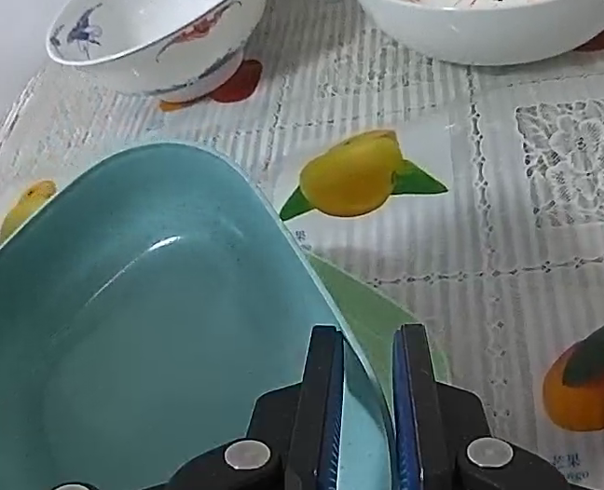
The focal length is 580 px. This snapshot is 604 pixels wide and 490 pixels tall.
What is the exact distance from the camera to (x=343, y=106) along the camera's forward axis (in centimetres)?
35.0

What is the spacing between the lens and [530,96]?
0.295m

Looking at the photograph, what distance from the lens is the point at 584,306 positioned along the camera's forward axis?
0.752 ft

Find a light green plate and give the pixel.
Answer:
(369, 308)

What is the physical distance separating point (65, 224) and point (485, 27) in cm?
22.3

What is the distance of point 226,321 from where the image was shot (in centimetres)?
16.5

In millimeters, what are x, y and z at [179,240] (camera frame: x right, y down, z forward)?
(-39, -1, 178)

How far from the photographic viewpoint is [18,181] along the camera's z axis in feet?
1.391

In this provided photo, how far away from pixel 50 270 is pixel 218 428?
0.074m

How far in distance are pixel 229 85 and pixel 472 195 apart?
207 millimetres

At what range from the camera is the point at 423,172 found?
294 millimetres

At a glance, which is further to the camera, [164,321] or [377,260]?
[377,260]

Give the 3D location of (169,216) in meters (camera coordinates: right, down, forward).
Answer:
(-0.041, -0.008, 0.176)

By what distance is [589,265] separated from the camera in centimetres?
23.8

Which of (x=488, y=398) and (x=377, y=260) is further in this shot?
(x=377, y=260)

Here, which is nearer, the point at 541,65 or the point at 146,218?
the point at 146,218

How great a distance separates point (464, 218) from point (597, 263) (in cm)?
6.9

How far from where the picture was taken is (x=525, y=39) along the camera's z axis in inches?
10.83
